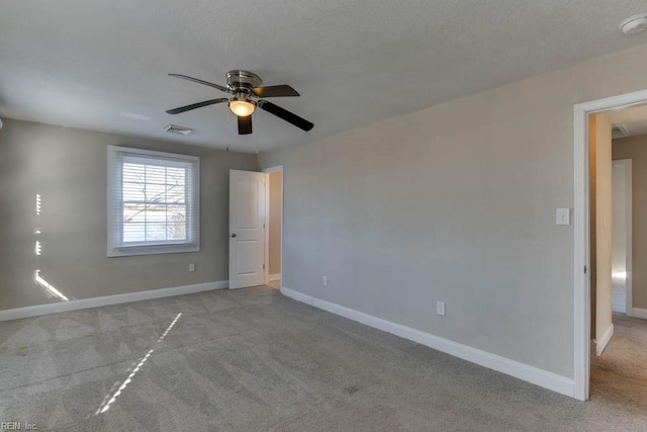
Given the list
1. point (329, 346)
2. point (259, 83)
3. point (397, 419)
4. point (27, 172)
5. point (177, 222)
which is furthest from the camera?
point (177, 222)

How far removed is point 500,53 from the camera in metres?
2.17

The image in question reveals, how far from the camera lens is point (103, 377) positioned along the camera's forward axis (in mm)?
2553

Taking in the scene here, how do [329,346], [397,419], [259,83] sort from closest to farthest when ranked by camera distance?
1. [397,419]
2. [259,83]
3. [329,346]

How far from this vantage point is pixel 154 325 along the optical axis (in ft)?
12.4

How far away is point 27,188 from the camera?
402 centimetres

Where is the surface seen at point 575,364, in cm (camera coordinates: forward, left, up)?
(232, -180, -106)

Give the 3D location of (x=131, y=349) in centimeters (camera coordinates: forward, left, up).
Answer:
(309, 182, -127)

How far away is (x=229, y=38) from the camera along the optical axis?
201cm

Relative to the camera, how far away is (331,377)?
2.58 metres

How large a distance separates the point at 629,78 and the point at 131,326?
498cm

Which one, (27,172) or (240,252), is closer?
(27,172)

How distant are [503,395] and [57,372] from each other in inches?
136

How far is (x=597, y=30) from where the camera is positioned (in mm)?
1894

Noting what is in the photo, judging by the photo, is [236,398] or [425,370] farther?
[425,370]

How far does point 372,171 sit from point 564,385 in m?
2.60

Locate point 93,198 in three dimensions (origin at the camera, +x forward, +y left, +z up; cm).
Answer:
(446, 315, 24)

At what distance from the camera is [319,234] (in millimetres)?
4633

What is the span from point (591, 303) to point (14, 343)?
220 inches

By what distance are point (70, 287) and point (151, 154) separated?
6.90 feet

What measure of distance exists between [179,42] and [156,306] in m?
3.71

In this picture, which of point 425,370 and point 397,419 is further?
point 425,370

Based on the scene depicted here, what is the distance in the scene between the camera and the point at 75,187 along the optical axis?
4332mm
